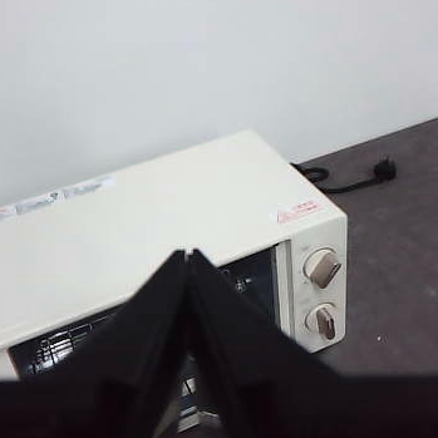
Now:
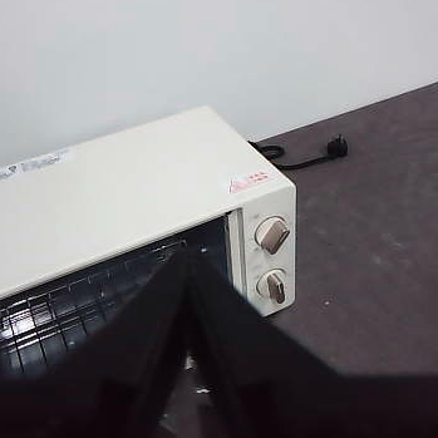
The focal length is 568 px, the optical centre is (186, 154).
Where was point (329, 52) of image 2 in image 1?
[374, 71]
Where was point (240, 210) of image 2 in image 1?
[288, 241]
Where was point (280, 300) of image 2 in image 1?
[330, 336]
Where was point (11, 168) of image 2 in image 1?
[53, 195]
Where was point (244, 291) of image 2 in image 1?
[291, 326]
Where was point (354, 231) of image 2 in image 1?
[405, 260]
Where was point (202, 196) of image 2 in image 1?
[248, 227]
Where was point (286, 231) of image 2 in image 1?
[338, 264]
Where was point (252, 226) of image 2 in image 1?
[301, 258]
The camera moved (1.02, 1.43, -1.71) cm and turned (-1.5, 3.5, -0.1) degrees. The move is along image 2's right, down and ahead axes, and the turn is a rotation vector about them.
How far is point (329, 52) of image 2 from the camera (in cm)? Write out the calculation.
Same point in image 1: (374, 71)
Lens distortion: small
Without the rotation = (374, 71) rotated by (1.5, -3.5, 0.1) degrees = (337, 58)
Disparity in x = 337 - 329 = 8 px, too small to triangulate
Depth ~ 100.2 cm
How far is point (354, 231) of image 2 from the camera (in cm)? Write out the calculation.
Same point in image 1: (405, 260)
Lens distortion: small
Without the rotation = (405, 260) rotated by (1.5, -3.5, 0.1) degrees = (365, 243)
Disparity in y = 243 - 231 = 12 px
Pixels from centre = 243 - 154 = 89 px
Depth = (focal length * move down - pixels from centre * move ahead) / disparity = (568 * 1.43 - 89 * (-1.71)) / 12 = (812.24 - (-152.19)) / 12 = 964.43 / 12 = 80.4 cm
